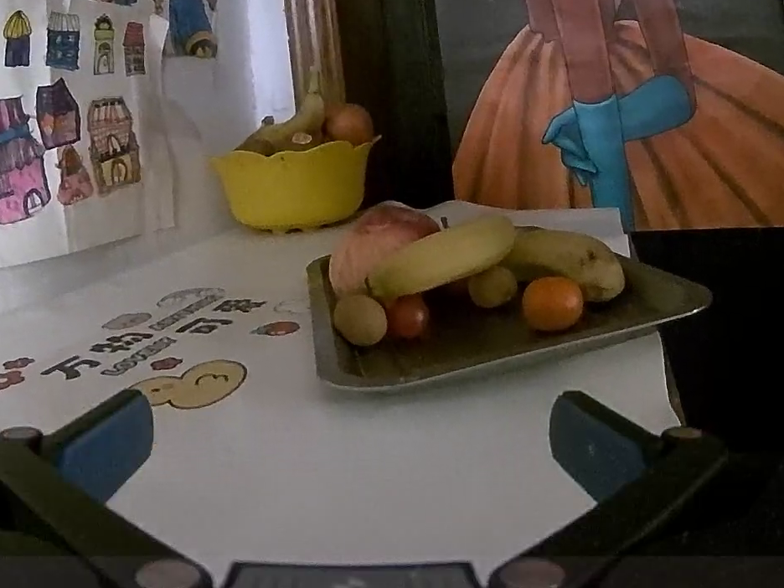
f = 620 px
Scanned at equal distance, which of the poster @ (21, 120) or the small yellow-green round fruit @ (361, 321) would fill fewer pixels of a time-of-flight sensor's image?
the small yellow-green round fruit

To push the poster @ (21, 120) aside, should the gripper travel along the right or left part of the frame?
left

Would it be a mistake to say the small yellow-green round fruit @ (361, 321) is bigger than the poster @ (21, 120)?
yes

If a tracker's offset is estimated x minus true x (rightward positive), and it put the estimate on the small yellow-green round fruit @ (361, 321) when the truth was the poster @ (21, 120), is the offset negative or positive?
positive

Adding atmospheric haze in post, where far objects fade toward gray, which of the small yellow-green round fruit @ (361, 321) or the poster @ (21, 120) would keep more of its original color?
the small yellow-green round fruit

